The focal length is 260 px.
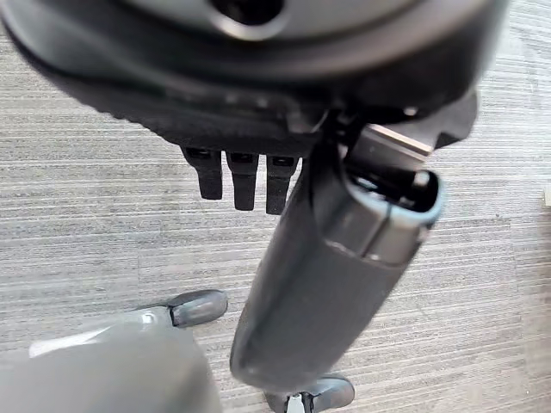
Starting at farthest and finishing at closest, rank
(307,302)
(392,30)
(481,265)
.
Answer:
1. (481,265)
2. (307,302)
3. (392,30)

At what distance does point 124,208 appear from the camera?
0.607m

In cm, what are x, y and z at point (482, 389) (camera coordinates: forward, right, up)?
(70.9, 53.3, -47.4)

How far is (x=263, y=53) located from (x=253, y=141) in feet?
0.109

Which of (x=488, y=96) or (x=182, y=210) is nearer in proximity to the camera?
(x=182, y=210)

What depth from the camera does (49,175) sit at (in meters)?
0.593

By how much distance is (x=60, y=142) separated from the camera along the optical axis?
60.5 centimetres

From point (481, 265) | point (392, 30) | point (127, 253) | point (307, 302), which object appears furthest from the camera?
point (481, 265)

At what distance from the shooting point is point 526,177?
0.809m

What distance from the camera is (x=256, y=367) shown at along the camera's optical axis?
3.57 inches

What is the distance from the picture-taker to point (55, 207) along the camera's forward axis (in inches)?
23.14

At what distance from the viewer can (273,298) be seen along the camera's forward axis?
75 mm

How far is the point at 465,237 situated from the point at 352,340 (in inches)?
32.99

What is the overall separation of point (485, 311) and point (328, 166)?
3.003 feet

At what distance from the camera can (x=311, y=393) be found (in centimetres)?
61.8

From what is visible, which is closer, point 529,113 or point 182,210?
point 182,210

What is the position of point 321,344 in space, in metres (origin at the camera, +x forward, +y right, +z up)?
(0.077, 0.010, -0.038)

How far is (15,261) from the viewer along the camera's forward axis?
0.564m

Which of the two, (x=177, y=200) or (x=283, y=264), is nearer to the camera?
(x=283, y=264)

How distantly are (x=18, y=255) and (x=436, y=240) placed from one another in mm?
1030

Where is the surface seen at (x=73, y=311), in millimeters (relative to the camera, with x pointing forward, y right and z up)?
(570, -469, -207)

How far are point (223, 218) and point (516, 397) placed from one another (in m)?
0.948

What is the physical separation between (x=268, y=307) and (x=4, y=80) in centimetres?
91.4
